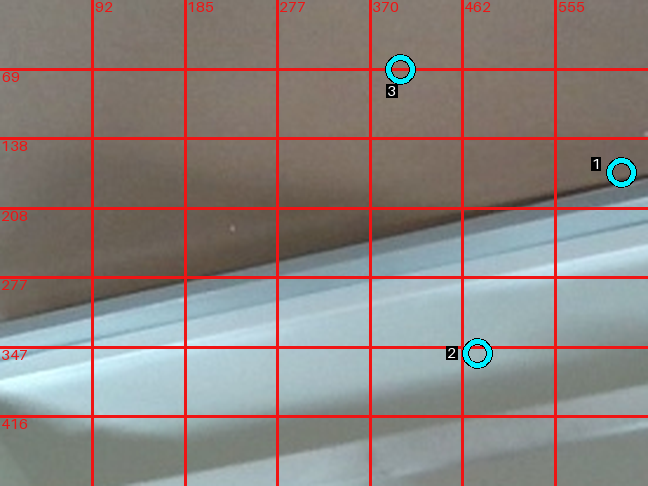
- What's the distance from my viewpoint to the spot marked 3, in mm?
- around 248mm
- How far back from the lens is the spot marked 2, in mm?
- around 264mm
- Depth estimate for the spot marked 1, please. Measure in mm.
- around 256mm
